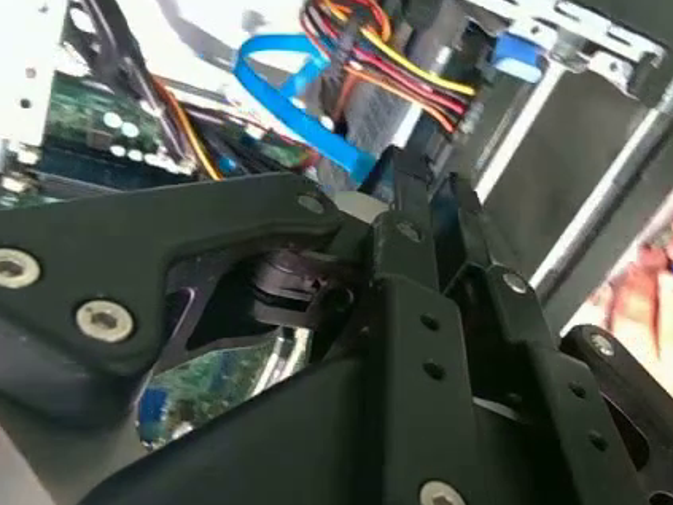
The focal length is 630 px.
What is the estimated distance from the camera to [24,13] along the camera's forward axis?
175 millimetres

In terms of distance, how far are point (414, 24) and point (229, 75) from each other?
19.7 cm

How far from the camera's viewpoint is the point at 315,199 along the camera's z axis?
11.6 cm

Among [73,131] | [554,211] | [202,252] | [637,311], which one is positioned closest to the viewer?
[202,252]

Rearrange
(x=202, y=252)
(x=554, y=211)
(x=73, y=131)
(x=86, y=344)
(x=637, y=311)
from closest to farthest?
1. (x=86, y=344)
2. (x=202, y=252)
3. (x=554, y=211)
4. (x=73, y=131)
5. (x=637, y=311)

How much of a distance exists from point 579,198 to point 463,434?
0.206 metres

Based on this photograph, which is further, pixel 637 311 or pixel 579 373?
pixel 637 311

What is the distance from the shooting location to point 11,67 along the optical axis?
18.3 cm

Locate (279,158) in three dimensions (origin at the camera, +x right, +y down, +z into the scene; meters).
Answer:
(-0.029, -0.048, 0.327)

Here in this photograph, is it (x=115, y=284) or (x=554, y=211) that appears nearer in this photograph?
(x=115, y=284)

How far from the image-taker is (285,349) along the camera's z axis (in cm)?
38.2

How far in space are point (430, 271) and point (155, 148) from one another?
279 mm

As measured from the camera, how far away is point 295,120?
7.78 inches

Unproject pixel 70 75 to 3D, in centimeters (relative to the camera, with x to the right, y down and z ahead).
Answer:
(-13.9, -9.3, 33.7)

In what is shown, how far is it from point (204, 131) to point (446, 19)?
13.8 cm

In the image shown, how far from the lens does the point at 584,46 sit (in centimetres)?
21.2

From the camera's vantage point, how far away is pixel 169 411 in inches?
19.21

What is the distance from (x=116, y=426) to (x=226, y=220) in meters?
0.035

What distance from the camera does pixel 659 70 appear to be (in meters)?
0.209

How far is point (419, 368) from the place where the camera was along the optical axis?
80mm

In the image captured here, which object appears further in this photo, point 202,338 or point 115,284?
point 202,338

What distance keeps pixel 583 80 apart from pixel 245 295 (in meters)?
0.236

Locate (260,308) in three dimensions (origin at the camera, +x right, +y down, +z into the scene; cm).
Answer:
(-1.3, 0.9, 10.9)
